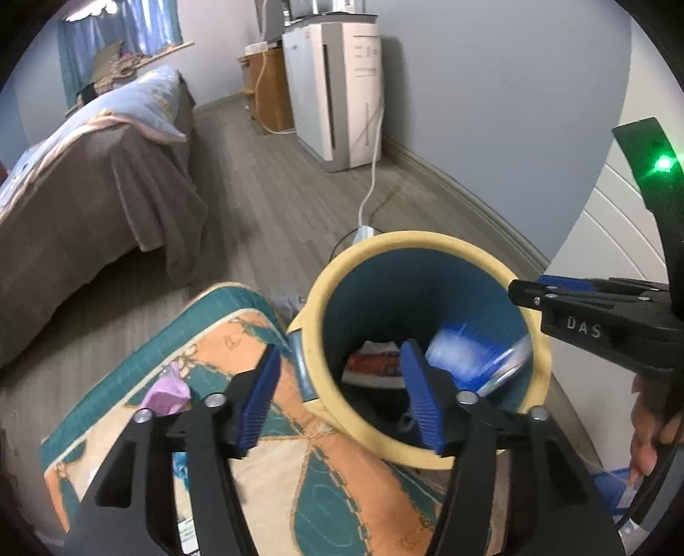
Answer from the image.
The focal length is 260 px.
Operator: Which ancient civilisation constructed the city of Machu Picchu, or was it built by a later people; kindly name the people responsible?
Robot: Machu Picchu was built by the Inca in the fifteenth century, which is later than the ancient period.
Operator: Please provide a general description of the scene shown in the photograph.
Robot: The photograph shows a room with a grey wood-look floor, a bed with a grey cover on the left, and a tall white and grey appliance near the far wall. In the foreground, black gripper jaws with blue pads are positioned over a patterned mat and a round, dark-lined container with a yellowish rim. Another black device bearing a green light and a person's hand are visible on the right.
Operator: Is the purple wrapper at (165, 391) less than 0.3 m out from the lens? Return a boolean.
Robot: True
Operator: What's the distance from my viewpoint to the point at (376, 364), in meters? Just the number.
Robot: 0.39
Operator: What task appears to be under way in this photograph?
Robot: It appears that small pieces of litter are being picked up and placed into a bin.
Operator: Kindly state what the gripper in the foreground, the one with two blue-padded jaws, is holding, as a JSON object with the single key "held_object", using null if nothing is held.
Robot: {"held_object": null}
